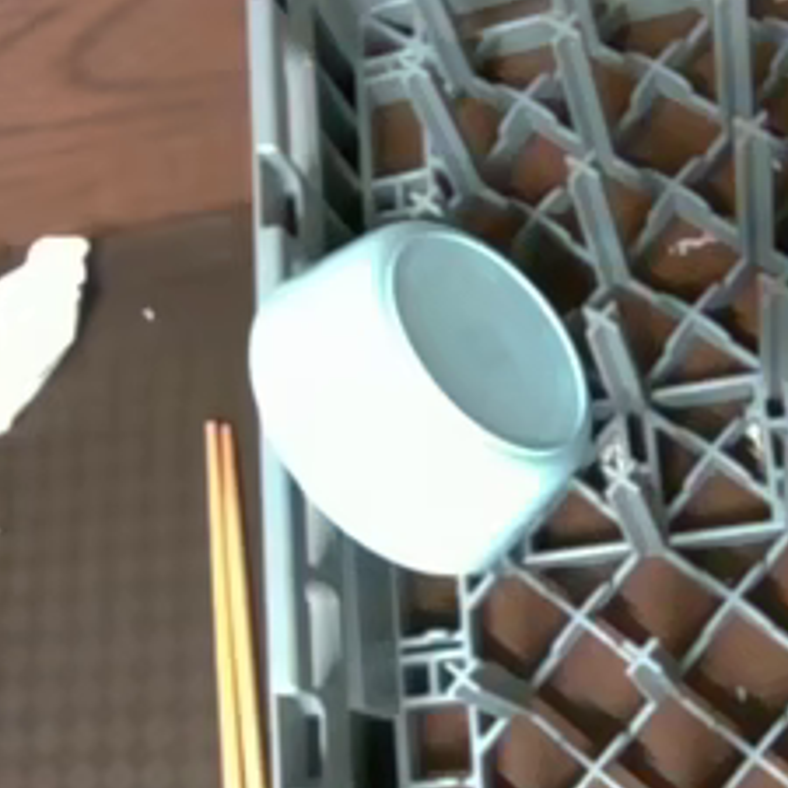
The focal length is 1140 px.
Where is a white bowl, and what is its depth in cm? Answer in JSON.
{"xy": [415, 372], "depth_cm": 32.9}
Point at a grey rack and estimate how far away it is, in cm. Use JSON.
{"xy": [516, 99], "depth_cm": 45.7}
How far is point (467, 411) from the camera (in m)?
0.33
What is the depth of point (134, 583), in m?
0.48
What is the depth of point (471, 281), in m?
0.36
